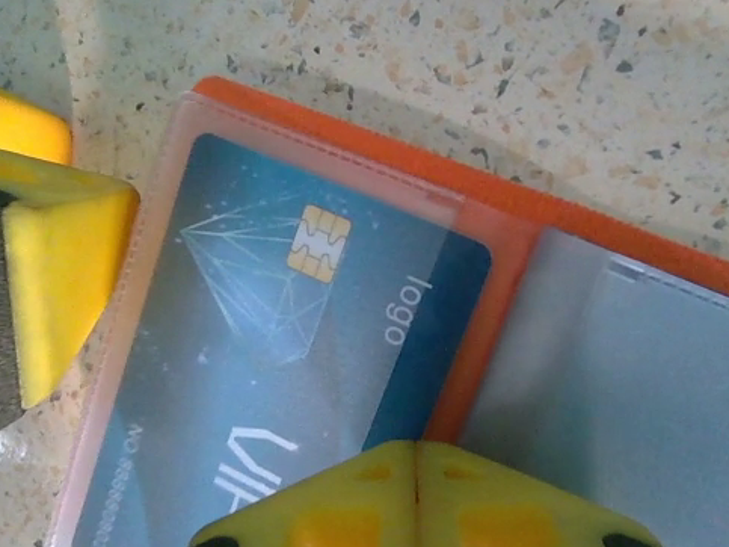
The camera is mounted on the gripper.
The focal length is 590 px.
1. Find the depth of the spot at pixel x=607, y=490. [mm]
About 82 mm from the camera.
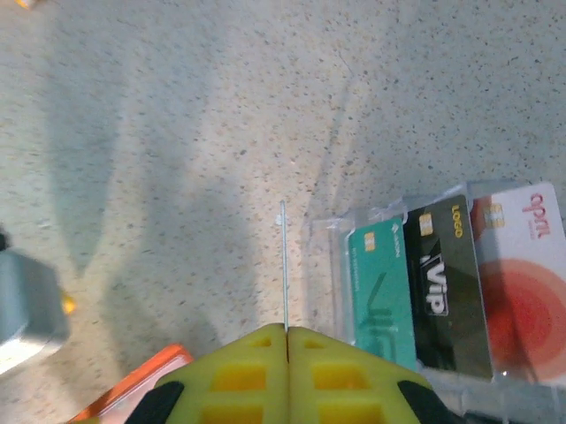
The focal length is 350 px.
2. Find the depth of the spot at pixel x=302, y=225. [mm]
About 264 mm from the camera.
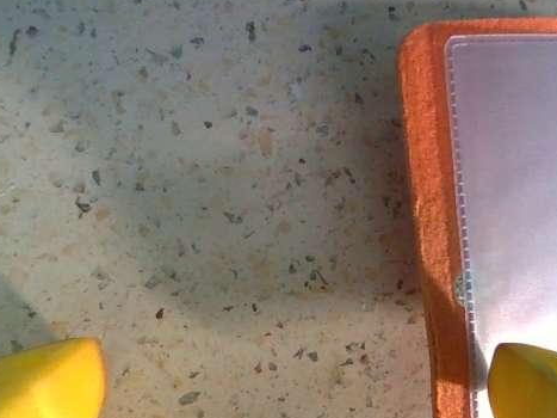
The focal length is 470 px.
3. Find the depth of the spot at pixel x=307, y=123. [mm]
About 107 mm from the camera.
